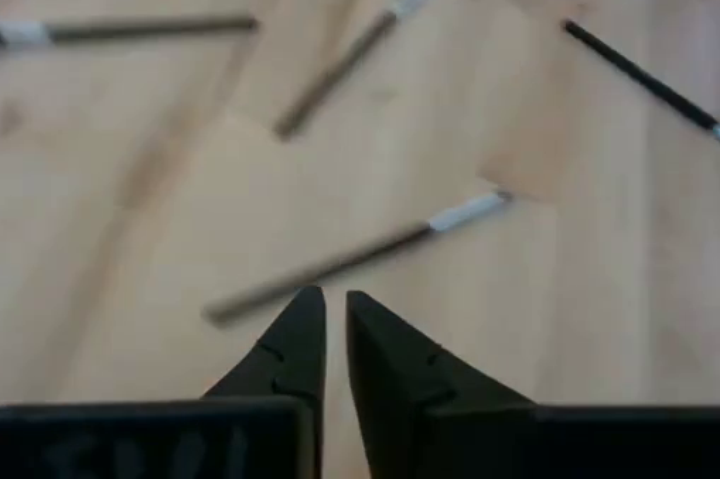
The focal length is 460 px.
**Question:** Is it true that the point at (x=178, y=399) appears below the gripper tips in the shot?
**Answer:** yes

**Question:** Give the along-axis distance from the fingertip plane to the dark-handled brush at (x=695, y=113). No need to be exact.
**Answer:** 177 millimetres

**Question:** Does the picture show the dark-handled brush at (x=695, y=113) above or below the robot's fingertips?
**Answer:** above

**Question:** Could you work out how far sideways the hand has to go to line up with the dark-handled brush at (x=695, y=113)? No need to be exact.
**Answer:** 222 millimetres right

